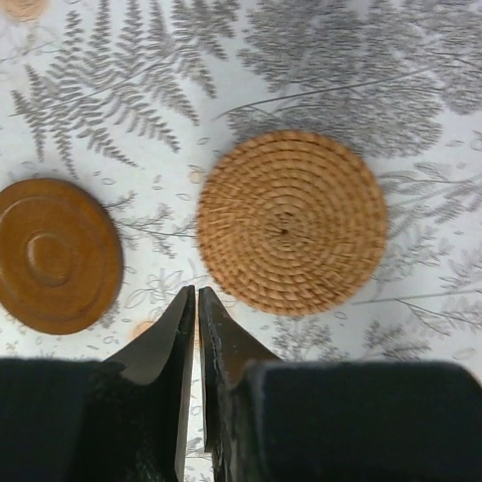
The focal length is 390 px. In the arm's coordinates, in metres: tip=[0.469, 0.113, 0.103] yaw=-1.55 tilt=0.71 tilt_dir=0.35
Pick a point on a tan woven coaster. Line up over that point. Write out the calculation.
Tan woven coaster: pixel (291, 218)
Going straight down, the gripper lands at: (239, 247)
Gap right in the picture ≈ 0.030 m
Gap up in the picture ≈ 0.018 m
Picture right, in the arm's axes = (cos(yaw), sin(yaw)) = (cos(-1.55), sin(-1.55)) = (0.021, -1.000)
Picture up, in the arm's axes = (-sin(yaw), cos(yaw)) = (1.000, 0.021)
Move = gap right × picture right + gap up × picture up = 0.030 × (0.021, -1.000) + 0.018 × (1.000, 0.021) = (0.019, -0.030) m
Target = tip + move = (0.469, 0.113) + (0.019, -0.030) = (0.488, 0.083) m
Distance to move = √(0.019² + (-0.030)²) = 0.036 m
Lined up to begin with (within 0.02 m)? 0.036 ≥ 0.02, so no
